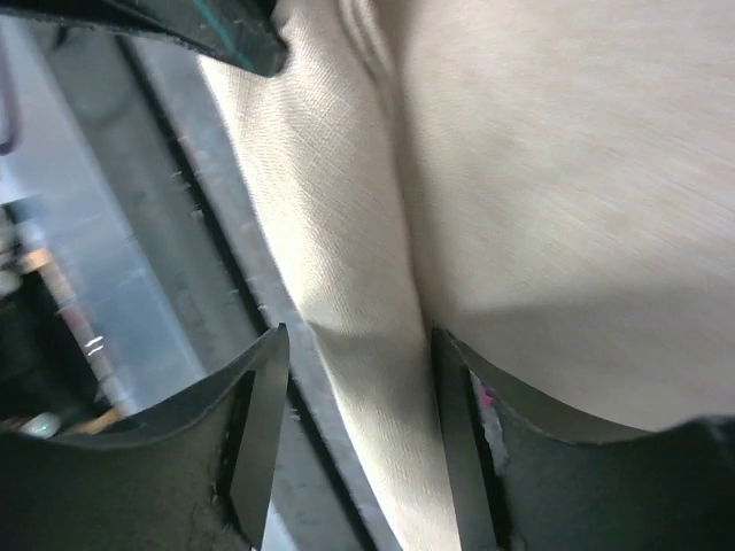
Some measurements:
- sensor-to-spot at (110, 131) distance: 28.4 cm.
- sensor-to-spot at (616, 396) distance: 12.4 cm.
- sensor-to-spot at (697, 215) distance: 9.4 cm.
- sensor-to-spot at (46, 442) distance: 4.1 cm.
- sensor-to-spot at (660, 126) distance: 9.2 cm.
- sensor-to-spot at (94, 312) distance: 54.2 cm.
